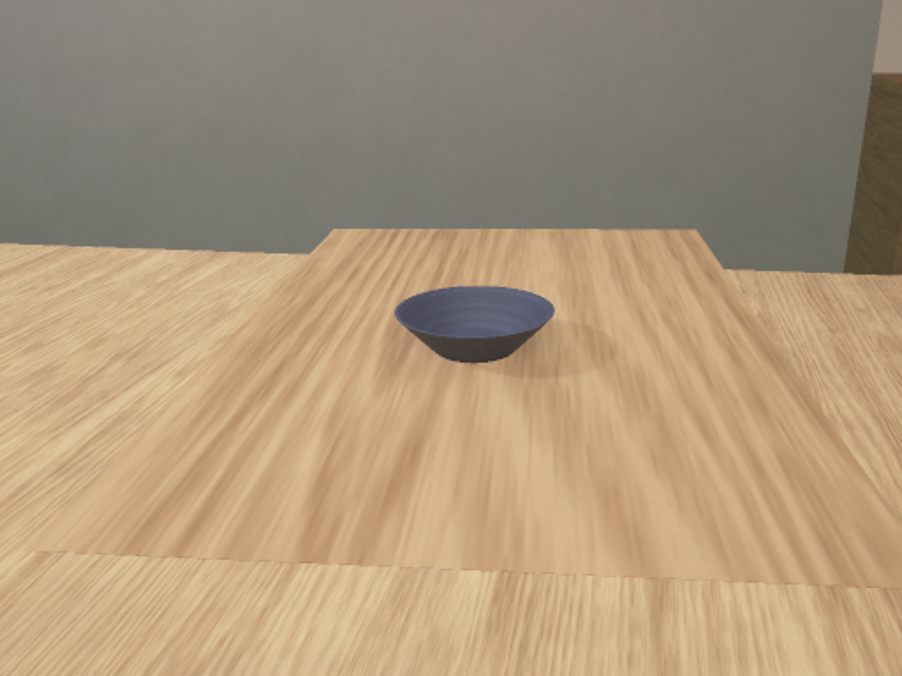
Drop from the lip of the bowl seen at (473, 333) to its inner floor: 2.0 cm
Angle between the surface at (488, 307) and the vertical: 44 degrees
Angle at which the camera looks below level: 21 degrees
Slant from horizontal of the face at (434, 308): 46 degrees
